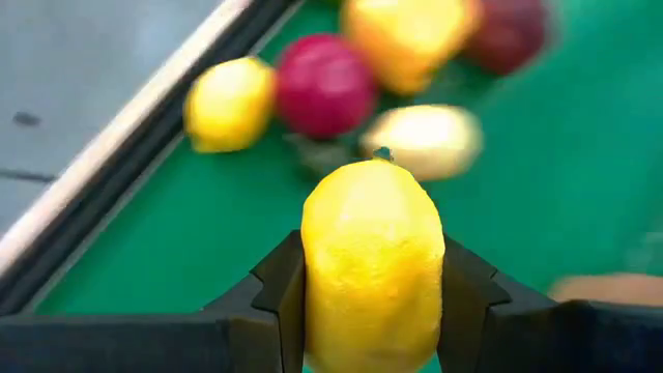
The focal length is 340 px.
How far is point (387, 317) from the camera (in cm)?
7.8
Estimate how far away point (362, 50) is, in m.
0.23
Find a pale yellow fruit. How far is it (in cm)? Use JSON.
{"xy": [431, 136], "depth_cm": 22.0}
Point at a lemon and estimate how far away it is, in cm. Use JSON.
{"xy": [371, 226], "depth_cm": 8.1}
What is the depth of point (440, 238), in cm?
8.6
